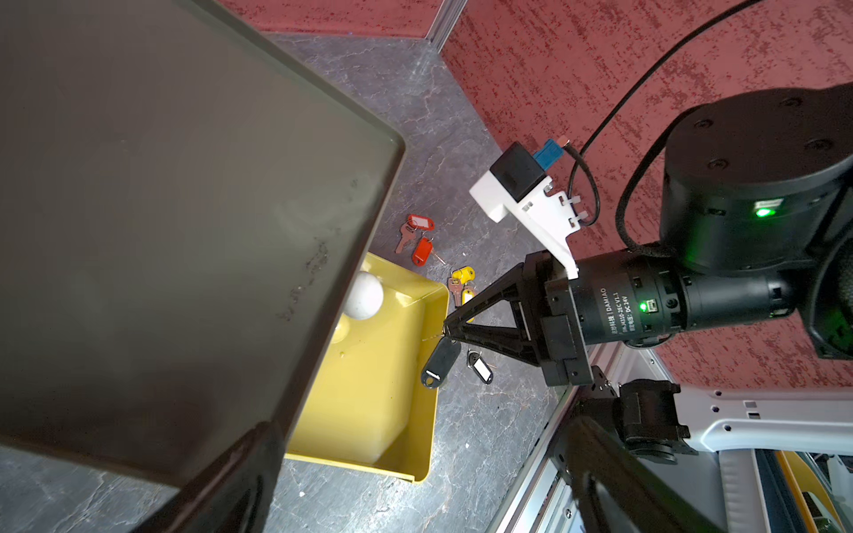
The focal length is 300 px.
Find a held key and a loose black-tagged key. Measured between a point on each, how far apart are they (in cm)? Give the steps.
Held key: at (440, 362), depth: about 26.3 cm
Loose black-tagged key: at (480, 368), depth: about 43.0 cm
Difference across the image: about 9.0 cm
Depth difference = 43.0 - 26.3 = 16.7 cm
Distance = sqrt(difference across the image^2 + depth difference^2) = sqrt(9.0^2 + 16.7^2) = 19.0 cm
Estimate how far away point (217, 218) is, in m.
0.14
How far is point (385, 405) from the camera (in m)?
0.35
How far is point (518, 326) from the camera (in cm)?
22.7
